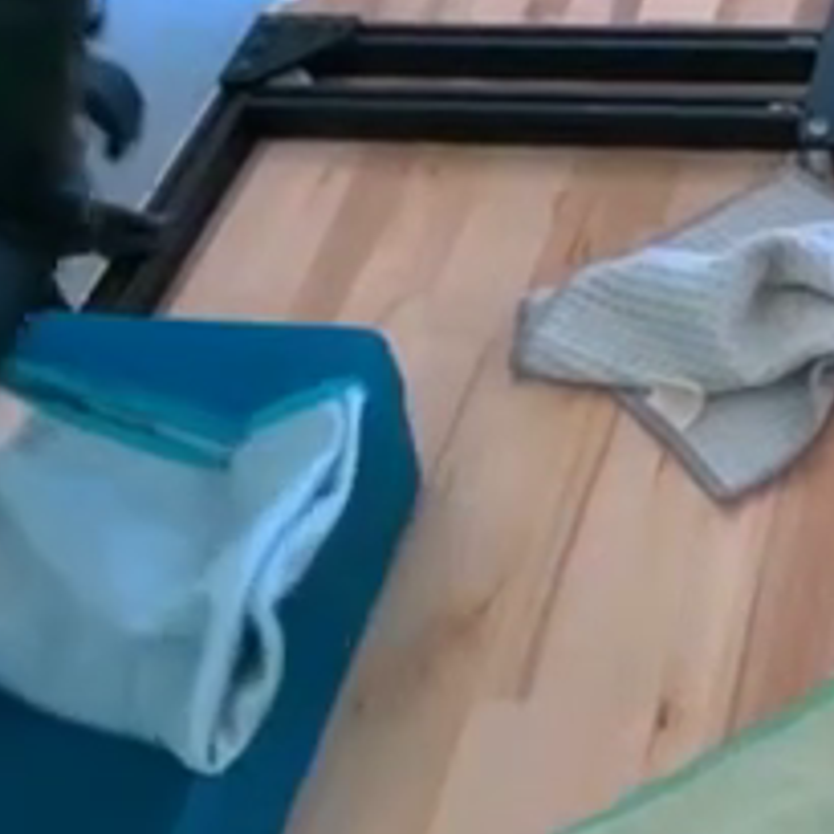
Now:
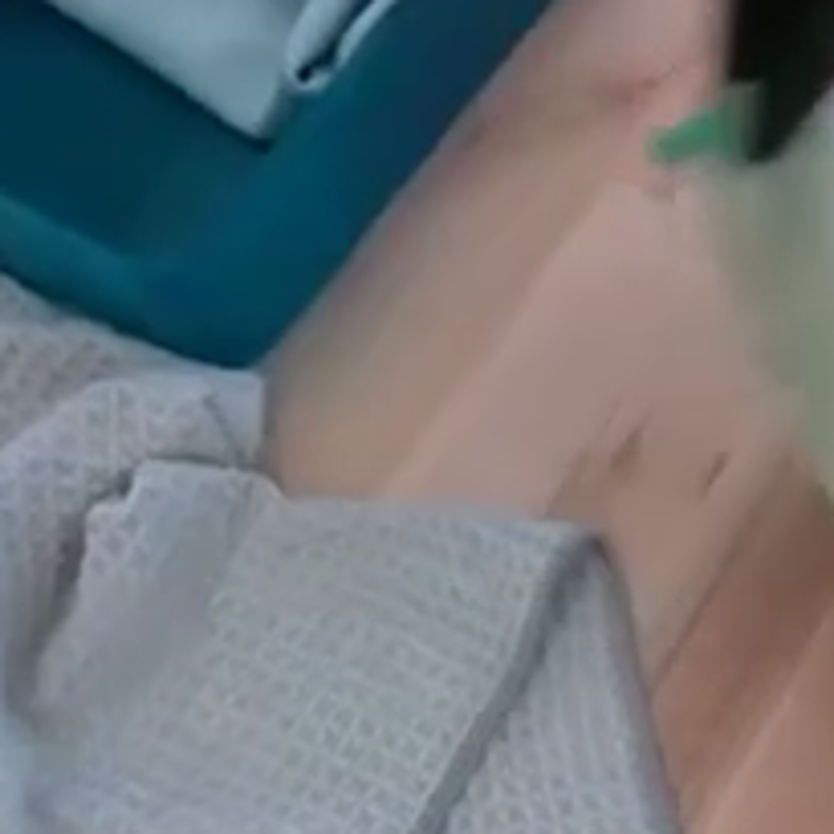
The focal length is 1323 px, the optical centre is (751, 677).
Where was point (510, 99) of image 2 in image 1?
[375, 663]
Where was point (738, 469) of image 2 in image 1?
out of view
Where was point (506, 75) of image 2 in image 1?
[367, 644]
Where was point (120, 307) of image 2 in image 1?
out of view
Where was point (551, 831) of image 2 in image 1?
out of view
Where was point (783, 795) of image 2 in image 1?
out of view
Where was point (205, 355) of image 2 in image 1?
out of view
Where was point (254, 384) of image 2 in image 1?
out of view
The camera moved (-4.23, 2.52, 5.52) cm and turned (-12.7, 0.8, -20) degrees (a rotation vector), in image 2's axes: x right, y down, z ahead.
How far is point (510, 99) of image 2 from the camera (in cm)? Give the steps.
Match in image 1: (375, 663)
Lens distortion: small
Corrected for the turn = (375, 663) rotated by (12.7, -0.8, 20) degrees = (421, 231)
Shift in y = 231 - 99 = 132 px
Pixels from centre = 231 - 677 = -446 px
Depth = (focal length * move down - pixels from centre * move ahead) / shift = (1323 * 2.52 - (-446) * 5.52) / 132 = (3333.96 - (-2461.92)) / 132 = 5795.88 / 132 = 43.9 cm
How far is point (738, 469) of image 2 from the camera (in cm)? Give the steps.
Match in image 1: out of view, so can't triangulate
Depth by eye ~ 38.9 cm
